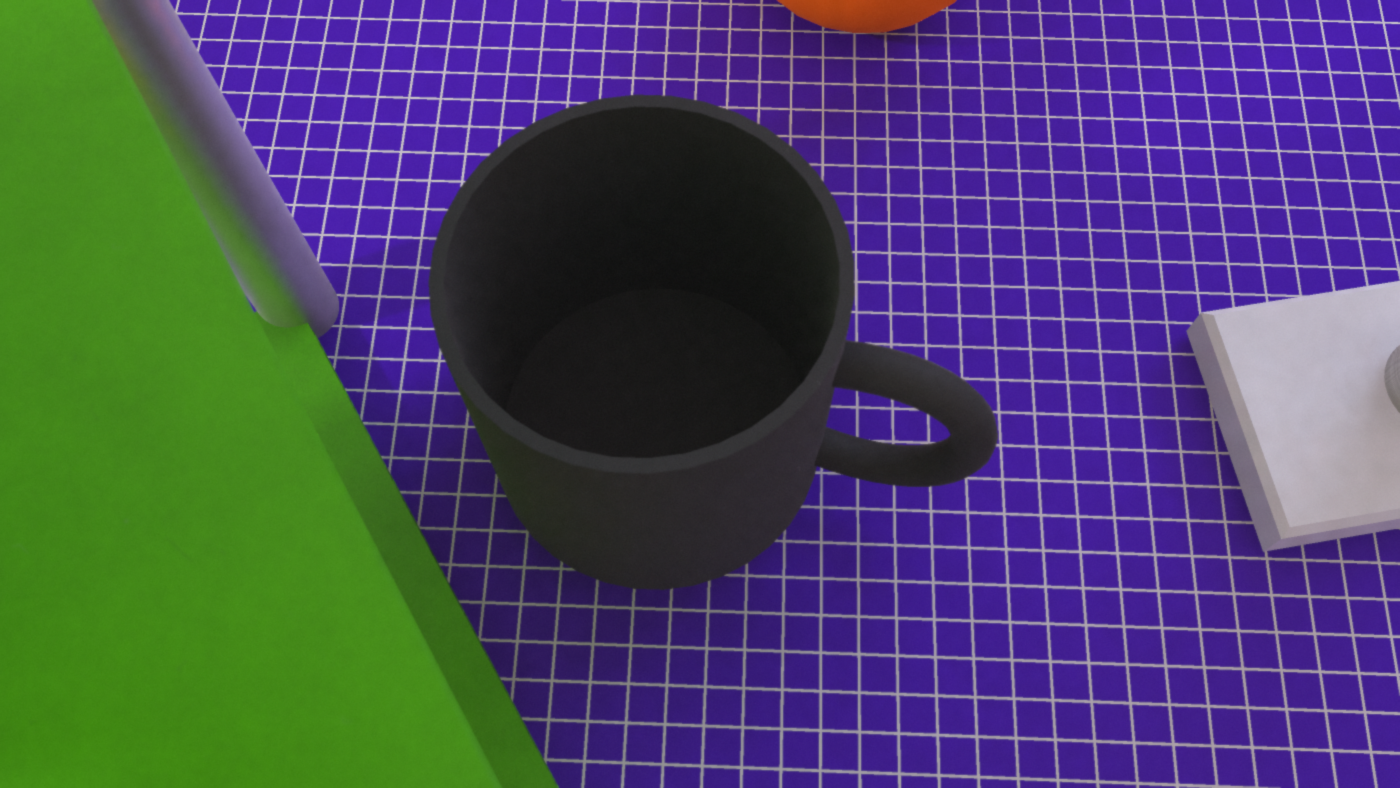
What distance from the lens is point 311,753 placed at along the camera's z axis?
0.15m

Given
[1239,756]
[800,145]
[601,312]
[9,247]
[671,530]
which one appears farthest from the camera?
[800,145]

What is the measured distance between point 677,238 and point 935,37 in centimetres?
11.8

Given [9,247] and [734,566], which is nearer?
[9,247]

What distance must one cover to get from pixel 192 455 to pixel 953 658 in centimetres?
20.4

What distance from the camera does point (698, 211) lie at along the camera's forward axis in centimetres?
31.0

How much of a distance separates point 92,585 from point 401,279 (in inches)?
8.07

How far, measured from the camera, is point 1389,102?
37.7 centimetres

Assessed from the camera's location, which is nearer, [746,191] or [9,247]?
[9,247]

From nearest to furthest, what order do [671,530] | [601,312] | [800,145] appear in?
1. [671,530]
2. [601,312]
3. [800,145]

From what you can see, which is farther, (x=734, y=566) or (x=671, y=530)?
(x=734, y=566)

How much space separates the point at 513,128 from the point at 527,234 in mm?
86

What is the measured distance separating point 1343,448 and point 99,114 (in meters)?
0.28

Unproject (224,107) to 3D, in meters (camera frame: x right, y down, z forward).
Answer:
(-0.098, -0.059, 0.269)

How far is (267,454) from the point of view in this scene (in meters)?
0.17

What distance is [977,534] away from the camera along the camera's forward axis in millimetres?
327

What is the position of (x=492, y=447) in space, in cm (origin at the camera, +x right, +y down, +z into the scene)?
(-4.3, 1.1, 27.1)

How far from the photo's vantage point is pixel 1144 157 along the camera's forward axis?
1.213 ft

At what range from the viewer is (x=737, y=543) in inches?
11.93

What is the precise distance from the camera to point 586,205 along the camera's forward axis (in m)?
0.30

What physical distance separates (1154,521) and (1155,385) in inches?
1.47

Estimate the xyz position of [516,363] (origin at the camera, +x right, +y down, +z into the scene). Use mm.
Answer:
(-47, -8, 336)

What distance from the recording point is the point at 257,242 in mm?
302
